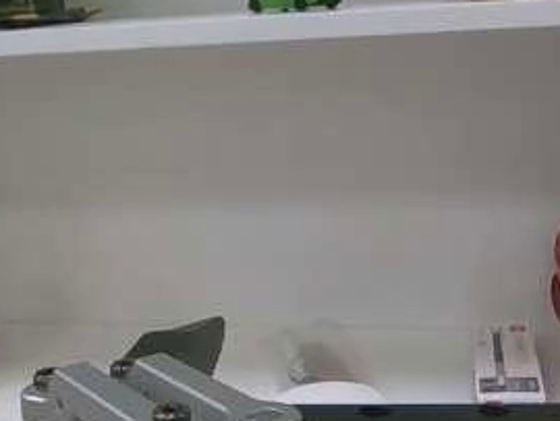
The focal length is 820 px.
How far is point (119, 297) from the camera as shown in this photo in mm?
957

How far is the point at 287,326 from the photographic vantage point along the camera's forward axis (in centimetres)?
90.3

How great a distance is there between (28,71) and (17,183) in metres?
0.13

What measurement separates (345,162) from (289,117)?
0.245ft

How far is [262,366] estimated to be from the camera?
2.709 feet

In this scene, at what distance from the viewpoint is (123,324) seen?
0.96 m

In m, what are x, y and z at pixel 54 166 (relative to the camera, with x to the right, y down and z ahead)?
(-0.246, -0.050, 0.933)

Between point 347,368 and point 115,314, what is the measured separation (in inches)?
12.25

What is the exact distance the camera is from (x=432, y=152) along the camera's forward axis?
81.0cm

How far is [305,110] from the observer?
2.739 ft

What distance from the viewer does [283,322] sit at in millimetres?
908

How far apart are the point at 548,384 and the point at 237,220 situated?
1.188 feet

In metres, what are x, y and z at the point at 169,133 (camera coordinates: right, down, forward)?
(-0.116, -0.083, 0.884)

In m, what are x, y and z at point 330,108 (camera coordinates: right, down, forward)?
(0.053, -0.104, 0.827)

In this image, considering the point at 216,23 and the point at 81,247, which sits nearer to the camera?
the point at 216,23

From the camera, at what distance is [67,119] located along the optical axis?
91.3cm

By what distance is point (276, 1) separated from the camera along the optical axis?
2.046 ft

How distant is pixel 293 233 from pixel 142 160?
0.599ft

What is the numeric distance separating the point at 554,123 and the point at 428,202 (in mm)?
150
